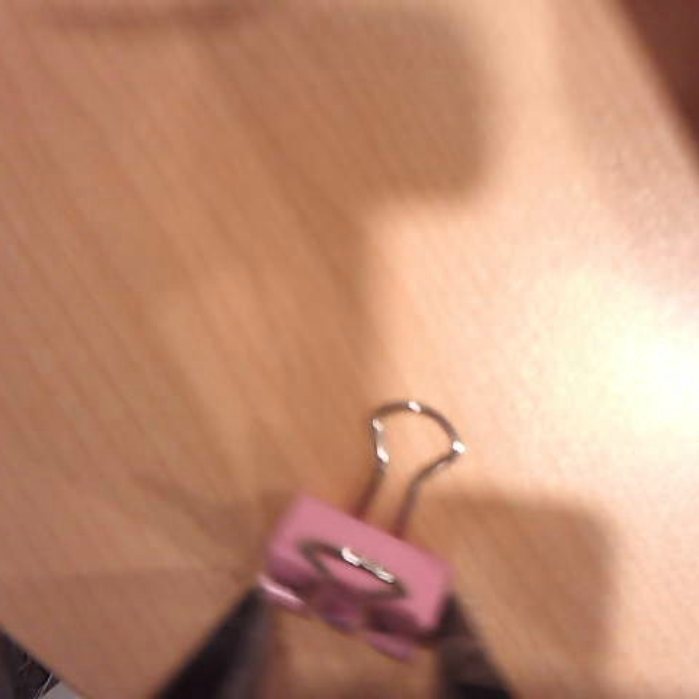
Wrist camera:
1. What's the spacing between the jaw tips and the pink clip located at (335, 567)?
0.4 inches
